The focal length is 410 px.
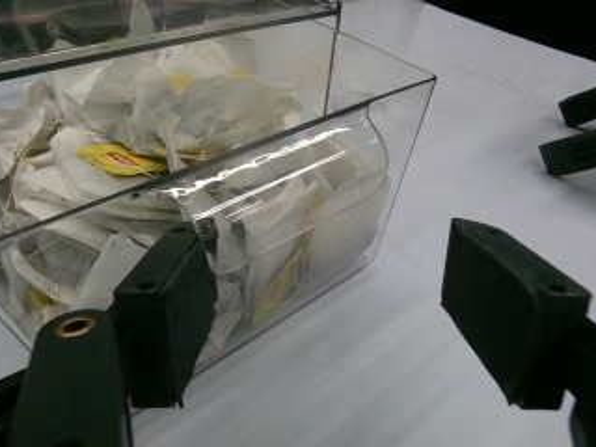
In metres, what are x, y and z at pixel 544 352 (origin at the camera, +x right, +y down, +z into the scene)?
(0.043, 0.022, 0.070)

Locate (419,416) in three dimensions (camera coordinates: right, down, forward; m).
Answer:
(0.049, 0.077, 0.162)

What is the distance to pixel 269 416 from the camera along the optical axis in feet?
0.515

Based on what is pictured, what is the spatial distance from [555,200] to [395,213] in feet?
0.373

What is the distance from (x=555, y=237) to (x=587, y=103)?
0.517 ft

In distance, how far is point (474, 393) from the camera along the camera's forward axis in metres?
0.170

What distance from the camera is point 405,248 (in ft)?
0.745

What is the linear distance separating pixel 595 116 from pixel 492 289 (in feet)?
1.102

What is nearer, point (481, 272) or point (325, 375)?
point (481, 272)

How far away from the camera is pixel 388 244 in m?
0.228

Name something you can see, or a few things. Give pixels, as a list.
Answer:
- white table (474, 215)

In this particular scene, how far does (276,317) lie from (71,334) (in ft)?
0.398

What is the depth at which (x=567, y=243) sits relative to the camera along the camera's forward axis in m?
0.240

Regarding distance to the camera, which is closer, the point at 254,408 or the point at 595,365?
the point at 595,365

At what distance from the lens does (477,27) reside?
1.701 ft

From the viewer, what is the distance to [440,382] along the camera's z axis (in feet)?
0.565

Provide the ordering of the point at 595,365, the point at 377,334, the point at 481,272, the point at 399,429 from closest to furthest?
the point at 595,365 → the point at 481,272 → the point at 399,429 → the point at 377,334

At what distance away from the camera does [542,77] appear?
0.415 meters
